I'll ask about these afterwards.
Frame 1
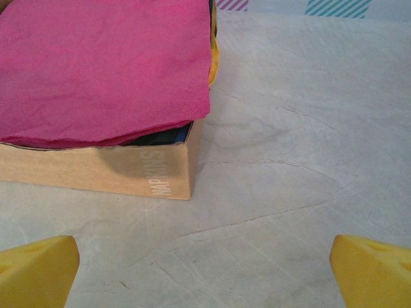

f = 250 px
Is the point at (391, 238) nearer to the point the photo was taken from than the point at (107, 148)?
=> no
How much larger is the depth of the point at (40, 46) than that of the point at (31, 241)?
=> 5.4 cm
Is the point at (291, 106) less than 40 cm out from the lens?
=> yes
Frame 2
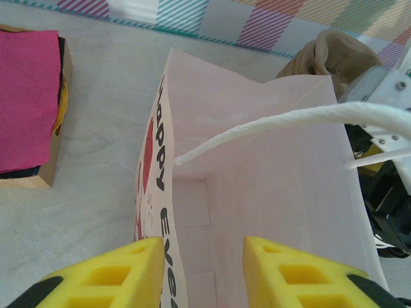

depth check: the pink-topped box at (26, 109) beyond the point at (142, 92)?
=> no
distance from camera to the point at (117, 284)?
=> 7.2 cm
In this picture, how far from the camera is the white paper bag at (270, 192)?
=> 22.5 cm
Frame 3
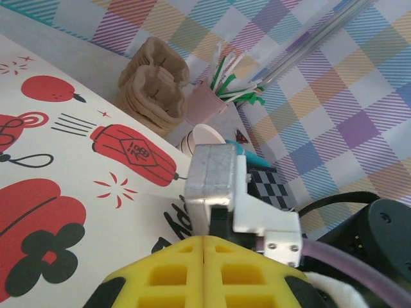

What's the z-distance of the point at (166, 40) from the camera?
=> 68.8 cm
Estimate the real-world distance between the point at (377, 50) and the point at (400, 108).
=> 18.7 cm
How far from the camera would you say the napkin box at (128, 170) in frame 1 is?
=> 14.3 cm
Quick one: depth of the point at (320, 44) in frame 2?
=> 34.7 cm
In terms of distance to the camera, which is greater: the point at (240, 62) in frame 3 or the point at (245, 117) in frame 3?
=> the point at (245, 117) in frame 3
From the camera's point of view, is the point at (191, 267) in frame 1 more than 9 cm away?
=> yes
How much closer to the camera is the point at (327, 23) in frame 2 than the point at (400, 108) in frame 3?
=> 16.6 cm
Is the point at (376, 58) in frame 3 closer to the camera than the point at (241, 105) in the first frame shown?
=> no
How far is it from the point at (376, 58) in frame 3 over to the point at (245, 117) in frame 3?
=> 46.8 cm
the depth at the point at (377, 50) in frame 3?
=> 73.1 cm
